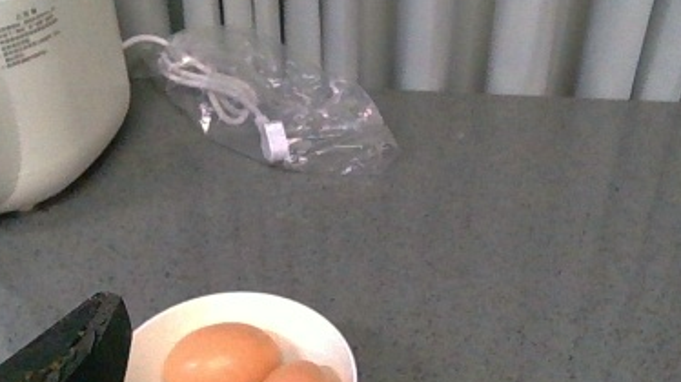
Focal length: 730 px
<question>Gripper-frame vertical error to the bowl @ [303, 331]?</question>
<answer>It's 19.9 centimetres down in the gripper's frame.</answer>
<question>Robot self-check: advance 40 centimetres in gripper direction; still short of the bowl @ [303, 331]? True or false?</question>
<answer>false</answer>
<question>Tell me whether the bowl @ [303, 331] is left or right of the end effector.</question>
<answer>Hmm, left.</answer>
